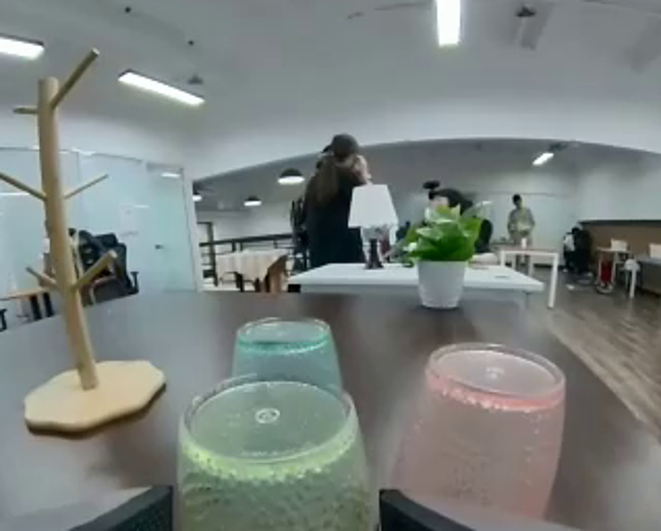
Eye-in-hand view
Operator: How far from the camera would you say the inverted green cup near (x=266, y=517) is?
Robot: Roughly 2.4 inches from the viewpoint.
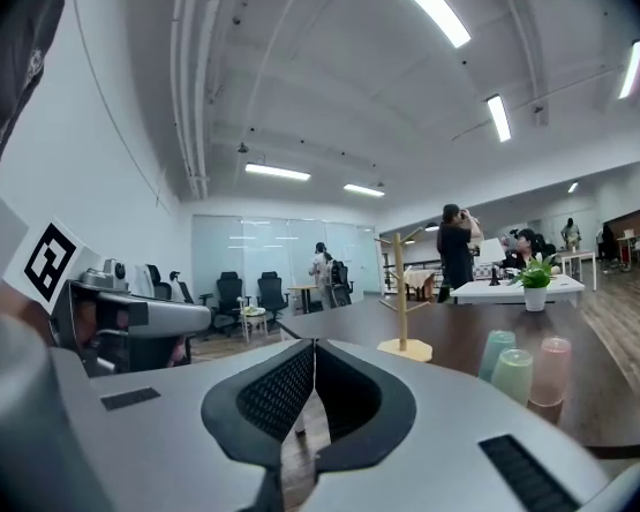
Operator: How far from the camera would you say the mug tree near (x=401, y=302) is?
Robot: Roughly 17.2 inches from the viewpoint.
